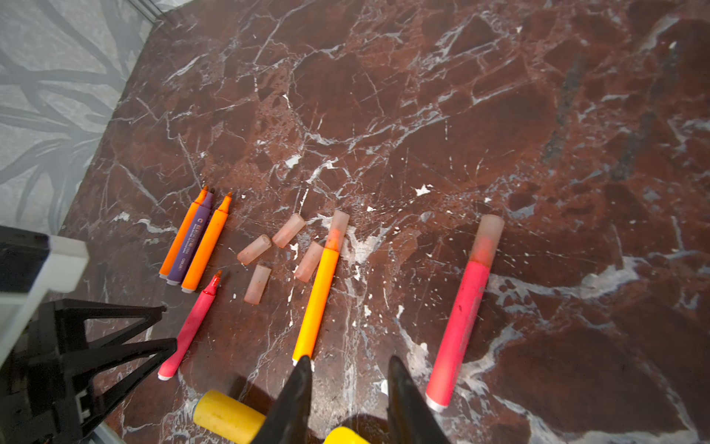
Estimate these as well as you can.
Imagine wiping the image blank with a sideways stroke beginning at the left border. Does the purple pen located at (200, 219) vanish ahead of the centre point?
Yes.
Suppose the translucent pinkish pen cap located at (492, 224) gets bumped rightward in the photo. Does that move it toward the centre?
No.
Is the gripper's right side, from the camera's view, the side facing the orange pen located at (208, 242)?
No.
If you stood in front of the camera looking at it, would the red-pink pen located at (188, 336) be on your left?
No.
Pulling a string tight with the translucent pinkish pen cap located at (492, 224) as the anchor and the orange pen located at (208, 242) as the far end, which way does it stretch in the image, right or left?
Left.
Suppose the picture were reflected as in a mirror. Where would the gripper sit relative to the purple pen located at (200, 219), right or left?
Left.
